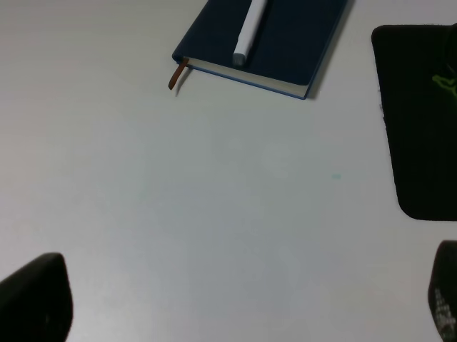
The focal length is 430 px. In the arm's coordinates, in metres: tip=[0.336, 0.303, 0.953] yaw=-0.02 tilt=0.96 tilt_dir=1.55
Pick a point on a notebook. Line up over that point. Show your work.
Notebook: at (295, 30)
Where the gripper would land: below the image
Offset right in the image ≈ 0.069 m
Offset up in the image ≈ 0.351 m
Image right, in the arm's axes = (cos(yaw), sin(yaw)) = (cos(-0.02), sin(-0.02)) = (1.000, -0.020)
Image up, in the arm's axes = (-sin(yaw), cos(yaw)) = (0.020, 1.000)
Move = offset right × image right + offset up × image up = 0.069 × (1.000, -0.020) + 0.351 × (0.020, 1.000) = (0.076, 0.350) m
New position = tip + move = (0.336, 0.303) + (0.076, 0.350) = (0.412, 0.653) m
Length of the move = √(0.076² + 0.350²) = 0.358 m
Lined up before moving (within 0.02 m)? 0.358 ≥ 0.02, so no
